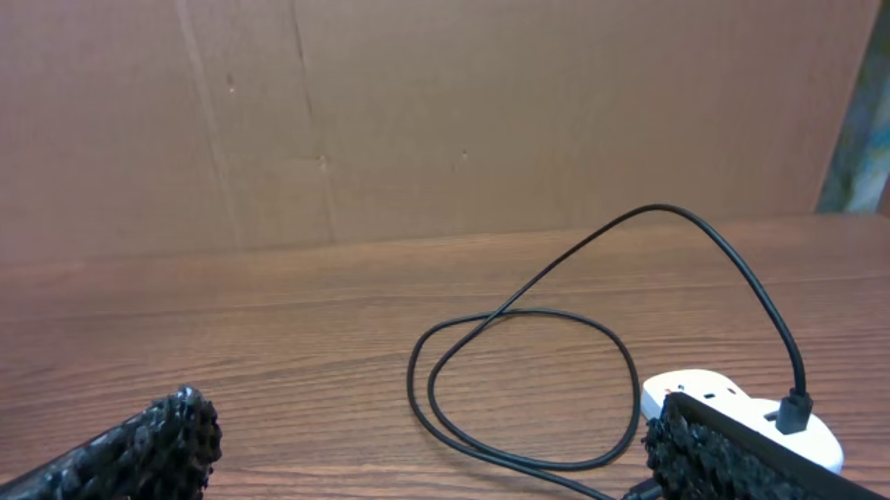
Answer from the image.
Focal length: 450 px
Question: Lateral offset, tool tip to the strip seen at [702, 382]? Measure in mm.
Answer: right by 180

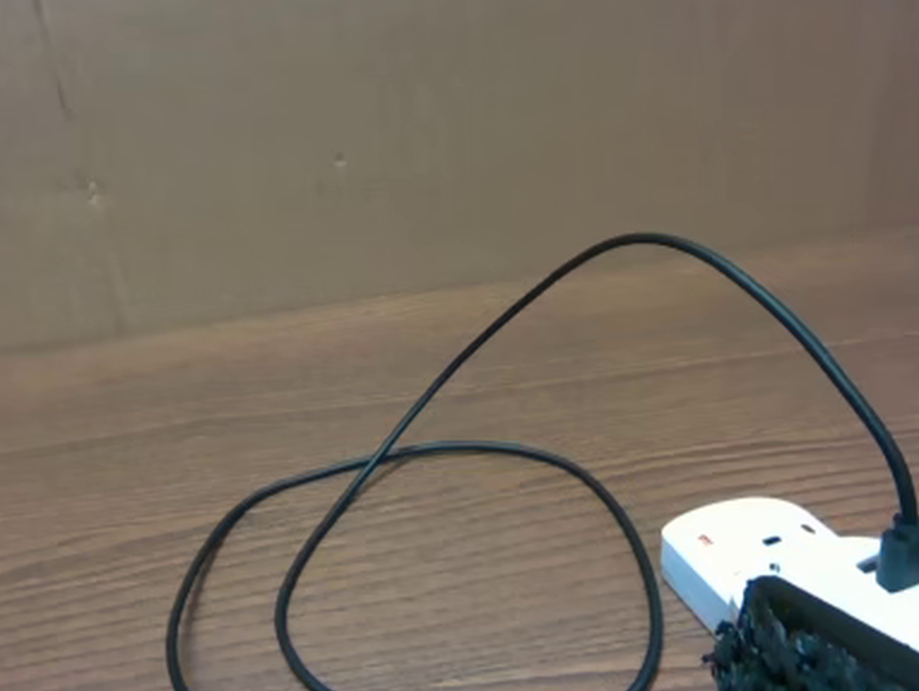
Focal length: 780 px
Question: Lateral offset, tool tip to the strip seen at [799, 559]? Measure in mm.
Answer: right by 155

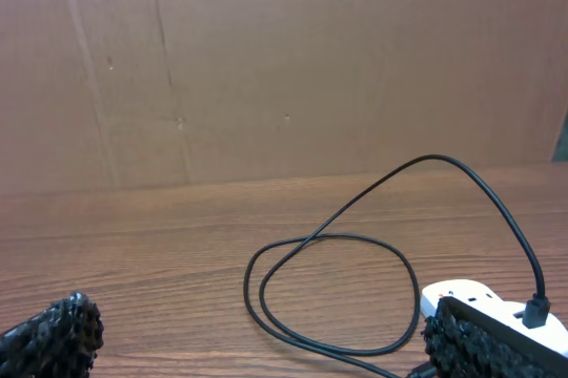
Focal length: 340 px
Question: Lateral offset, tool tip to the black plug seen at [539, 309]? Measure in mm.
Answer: right by 184

